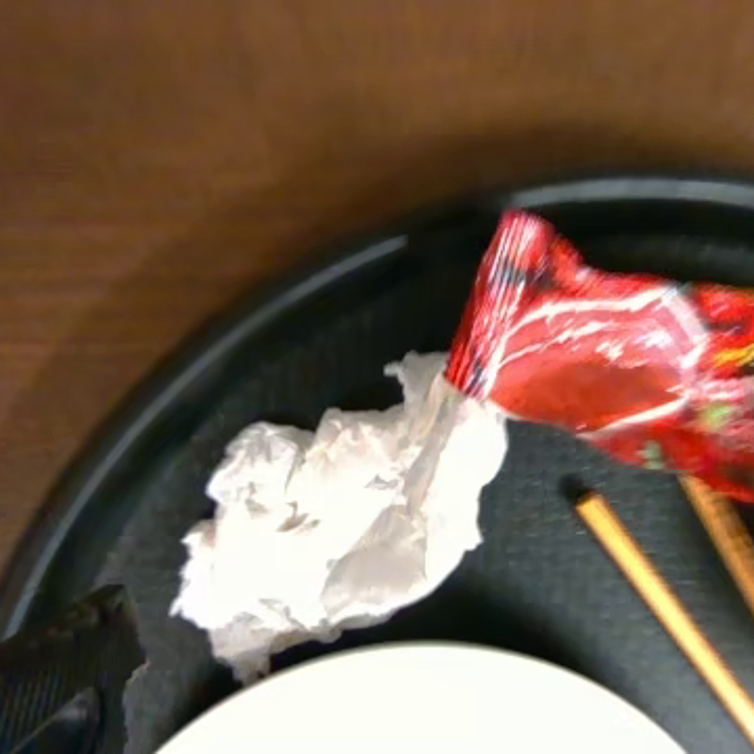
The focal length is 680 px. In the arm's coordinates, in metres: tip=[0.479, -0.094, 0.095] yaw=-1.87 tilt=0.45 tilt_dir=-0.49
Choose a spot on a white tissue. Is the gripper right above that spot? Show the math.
White tissue: pixel (338, 535)
Spot straight below the gripper: (448, 512)
Gap right in the picture ~ -0.028 m
Gap up in the picture ~ -0.008 m
Picture right, in the arm's axes = (cos(yaw), sin(yaw)) = (cos(-1.87), sin(-1.87)) = (-0.295, -0.956)
Picture up, in the arm's axes = (-sin(yaw), cos(yaw)) = (0.956, -0.295)
Move = gap right * picture right + gap up * picture up = -0.028 * (-0.295, -0.956) + (-0.008) * (0.956, -0.295) = (0.001, 0.029) m
New position = tip + move = (0.479, -0.094) + (0.001, 0.029) = (0.480, -0.065) m
Distance to move = sqrt(0.001**2 + 0.029**2) = 0.029 m
Lined up (within 0.02 m)? 0.029 >= 0.02, so no
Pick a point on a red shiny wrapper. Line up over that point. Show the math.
Red shiny wrapper: pixel (723, 384)
Spot straight below the gripper: (448, 512)
Gap right in the picture ~ 0.074 m
Gap up in the picture ~ 0.031 m
Picture right, in the arm's axes = (cos(yaw), sin(yaw)) = (cos(-1.87), sin(-1.87)) = (-0.295, -0.956)
Picture up, in the arm's axes = (-sin(yaw), cos(yaw)) = (0.956, -0.295)
Move = gap right * picture right + gap up * picture up = 0.074 * (-0.295, -0.956) + 0.031 * (0.956, -0.295) = (0.008, -0.080) m
New position = tip + move = (0.479, -0.094) + (0.008, -0.080) = (0.487, -0.174) m
Distance to move = sqrt(0.008**2 + (-0.080)**2) = 0.080 m
Lined up before moving (within 0.02 m)? 0.080 >= 0.02, so no
